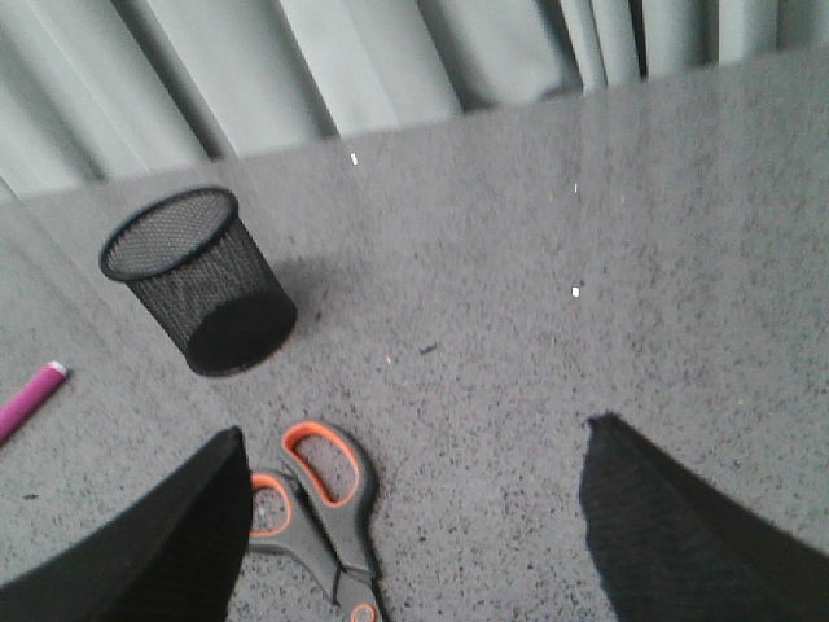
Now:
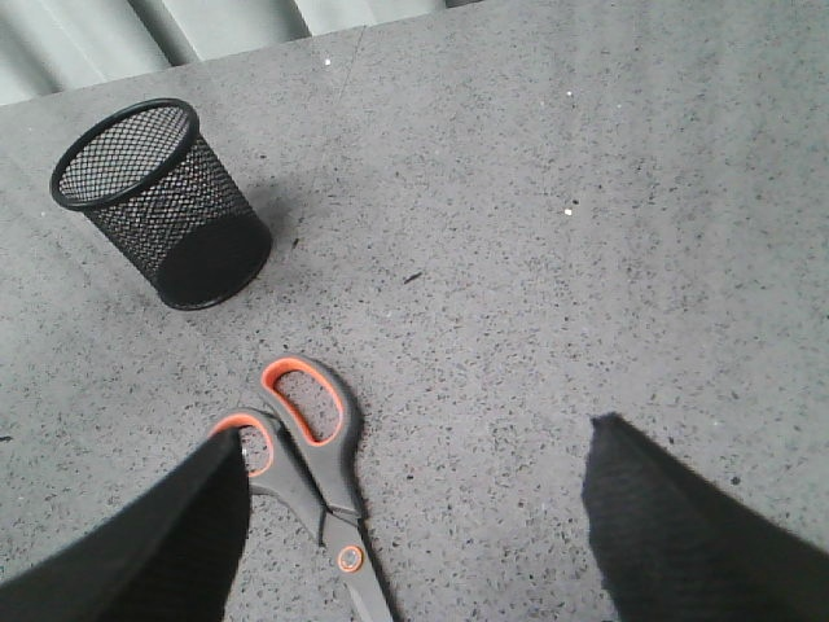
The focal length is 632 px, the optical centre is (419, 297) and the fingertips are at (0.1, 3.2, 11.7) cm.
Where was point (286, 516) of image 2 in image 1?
[301, 575]
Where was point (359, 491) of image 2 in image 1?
[373, 551]
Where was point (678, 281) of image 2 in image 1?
[679, 357]
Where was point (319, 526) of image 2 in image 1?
[333, 585]
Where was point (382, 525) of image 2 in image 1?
[395, 585]
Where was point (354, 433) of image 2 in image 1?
[369, 495]
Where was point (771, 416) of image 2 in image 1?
[771, 484]
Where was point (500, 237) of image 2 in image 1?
[511, 314]
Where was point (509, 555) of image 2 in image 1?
[519, 616]
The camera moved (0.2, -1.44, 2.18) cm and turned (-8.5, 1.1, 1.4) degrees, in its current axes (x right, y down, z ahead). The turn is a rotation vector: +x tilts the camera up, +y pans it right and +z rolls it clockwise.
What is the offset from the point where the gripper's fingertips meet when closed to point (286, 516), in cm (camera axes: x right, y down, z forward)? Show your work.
In image 1: (301, 575)
Lens distortion: small
Without the rotation = (301, 575) rotated by (8.5, -1.1, -1.4) degrees = (300, 473)
Shift in y = 473 - 516 = -43 px
Pixels from centre = 473 - 297 = 176 px
Depth = (focal length · move down - pixels from centre · move ahead) / shift = (632 · (-1.44) - 176 · 2.18) / (-43) = (-910.08 - 383.68) / (-43) = -1293.76 / (-43) = 30.1 cm
Right of the camera = (x - centre x) · depth / focal length = (286 - 419) · 30.1 / 632 = -6.3 cm
Down from the camera = (y - centre y) · depth / focal length = (516 - 297) · 30.1 / 632 = 10.4 cm
From the fingertips = (right, down, depth) - fingertips = (-6.3, 10.4, 30.1) - (0.1, 3.2, 11.7) = (-6.4, 7.2, 18.4) cm
Is that point where the fingertips would close? no
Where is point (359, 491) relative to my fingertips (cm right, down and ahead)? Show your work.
In image 1: (373, 551)
Lens distortion: small
Without the rotation = (373, 551) rotated by (8.5, -1.1, -1.4) degrees = (368, 449)
Shift in y = 449 - 491 = -42 px
Pixels from centre = 449 - 297 = 152 px
Depth = (focal length · move down - pixels from centre · move ahead) / shift = (632 · (-1.44) - 152 · 2.18) / (-42) = (-910.08 - 331.36) / (-42) = -1241.44 / (-42) = 29.6 cm
Right of the camera = (x - centre x) · depth / focal length = (359 - 419) · 29.6 / 632 = -2.8 cm
Down from the camera = (y - centre y) · depth / focal length = (491 - 297) · 29.6 / 632 = 9.1 cm
From the fingertips = (right, down, depth) - fingertips = (-2.8, 9.1, 29.6) - (0.1, 3.2, 11.7) = (-2.9, 5.9, 17.9) cm
Is that point where the fingertips would close? no
